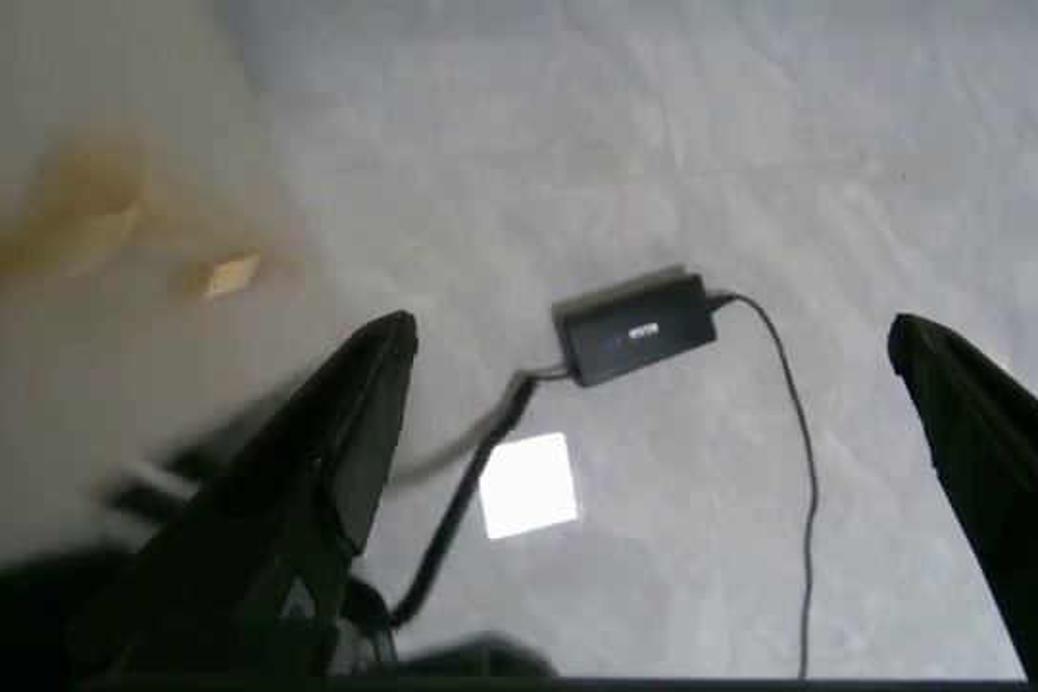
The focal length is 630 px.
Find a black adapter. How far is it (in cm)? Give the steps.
Location: (641, 325)
Opposite edges: (563, 351), (706, 301)
Span in the image = sqrt((706 - 563)**2 + (351 - 301)**2) = 151 px
Real span ~ 20.4 cm
Depth = focal length * real span / span in the image = 630 * 20.4 / 151 = 85.1 cm
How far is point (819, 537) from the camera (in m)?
0.99
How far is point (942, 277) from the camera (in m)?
1.04
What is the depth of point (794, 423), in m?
0.96
